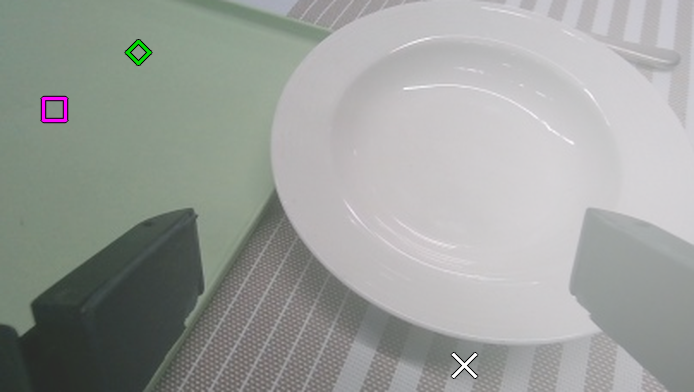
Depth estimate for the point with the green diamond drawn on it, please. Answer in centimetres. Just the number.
27.7
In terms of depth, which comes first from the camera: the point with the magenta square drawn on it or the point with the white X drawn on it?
point with the white X drawn on it
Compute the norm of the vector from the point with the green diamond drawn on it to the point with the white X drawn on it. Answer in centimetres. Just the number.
29.8
